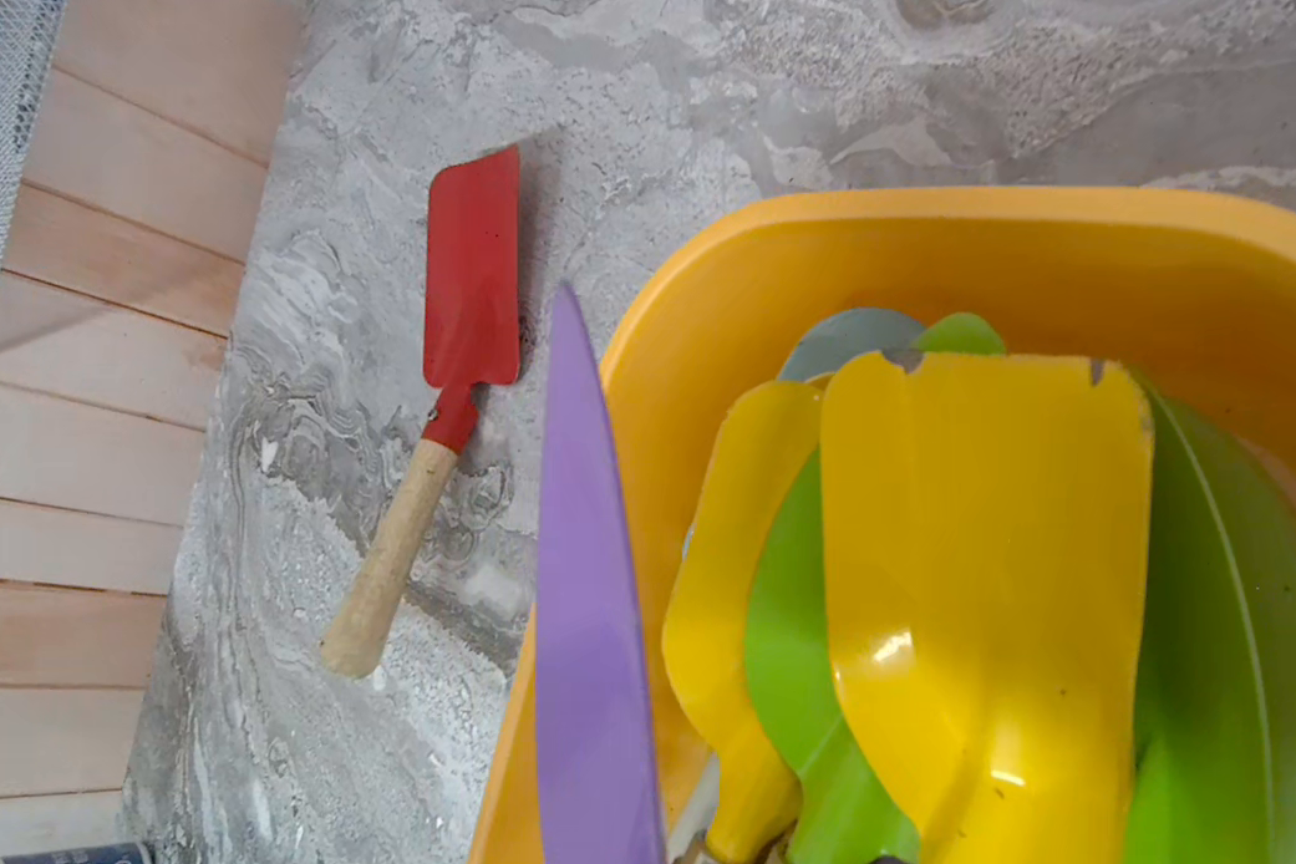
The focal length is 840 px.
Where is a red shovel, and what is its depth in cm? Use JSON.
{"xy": [474, 196], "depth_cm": 35.1}
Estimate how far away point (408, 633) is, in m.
0.355
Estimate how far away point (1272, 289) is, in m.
0.125
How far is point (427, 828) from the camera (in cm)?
32.5
